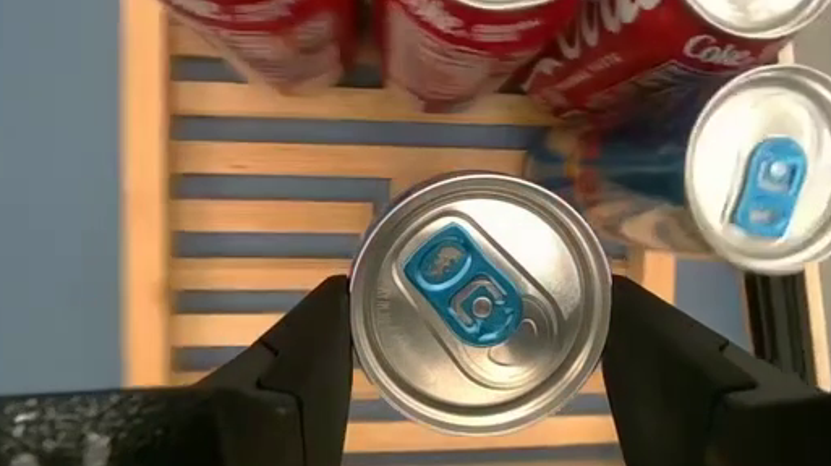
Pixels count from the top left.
Input: Set the gripper width for the blue-tab can at [480, 283]: how wide is it?
Output: 46 mm
Input: distance camera the blue-tab can at [480, 283]
Output: 90 mm
